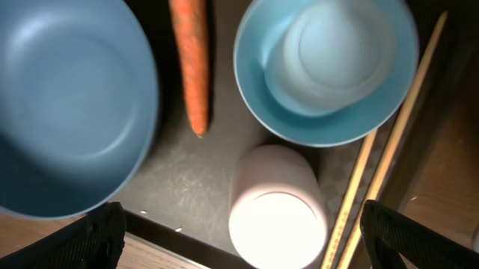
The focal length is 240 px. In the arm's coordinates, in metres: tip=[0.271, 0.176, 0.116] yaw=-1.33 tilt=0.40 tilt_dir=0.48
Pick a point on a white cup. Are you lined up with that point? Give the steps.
White cup: pixel (278, 224)
Spot straight below the gripper: (245, 189)
Error right in the picture ≈ 0.019 m
Error up in the picture ≈ -0.018 m
Picture right, in the arm's axes = (cos(yaw), sin(yaw)) = (cos(-1.33), sin(-1.33)) = (0.238, -0.971)
Picture up, in the arm's axes = (-sin(yaw), cos(yaw)) = (0.971, 0.238)
Move = error right * picture right + error up * picture up = 0.019 * (0.238, -0.971) + (-0.018) * (0.971, 0.238) = (-0.013, -0.023) m
Goal = tip + move = (0.271, 0.176) + (-0.013, -0.023) = (0.258, 0.153) m
Distance to move = sqrt((-0.013)^2 + (-0.023)^2) = 0.026 m
Lined up (within 0.02 m)? 0.026 >= 0.02, so no
